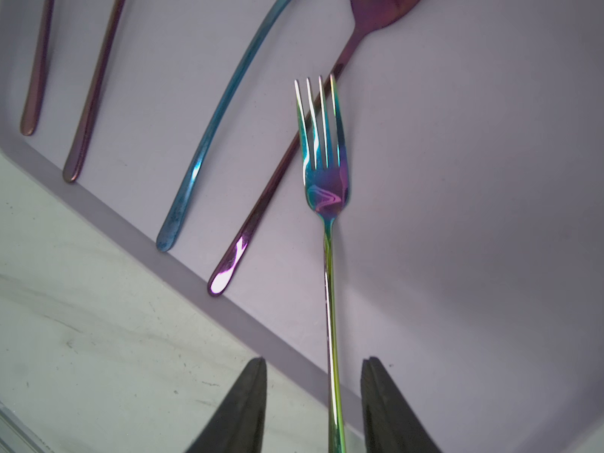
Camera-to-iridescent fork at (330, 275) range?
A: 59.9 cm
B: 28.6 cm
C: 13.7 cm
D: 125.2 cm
C
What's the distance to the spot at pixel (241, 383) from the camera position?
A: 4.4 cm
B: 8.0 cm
B
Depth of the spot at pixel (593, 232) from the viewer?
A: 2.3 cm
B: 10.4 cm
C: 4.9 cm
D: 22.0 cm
B
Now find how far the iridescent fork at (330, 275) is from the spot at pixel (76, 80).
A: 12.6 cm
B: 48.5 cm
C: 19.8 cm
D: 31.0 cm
C
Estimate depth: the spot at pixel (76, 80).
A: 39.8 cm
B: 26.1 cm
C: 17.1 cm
C
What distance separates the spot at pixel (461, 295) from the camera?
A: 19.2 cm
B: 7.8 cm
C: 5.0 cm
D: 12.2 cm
D
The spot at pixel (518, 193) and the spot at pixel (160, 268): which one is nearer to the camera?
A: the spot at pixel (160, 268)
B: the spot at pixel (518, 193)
B
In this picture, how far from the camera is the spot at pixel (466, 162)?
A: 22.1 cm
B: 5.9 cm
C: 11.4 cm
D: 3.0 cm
C
